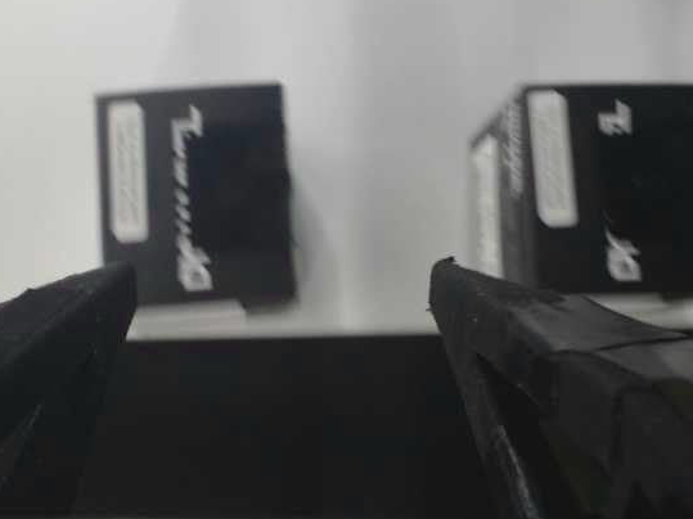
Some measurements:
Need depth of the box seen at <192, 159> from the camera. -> Approximately 8.2 inches.
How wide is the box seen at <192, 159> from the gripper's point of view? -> About 1.8 inches, judging by the image.
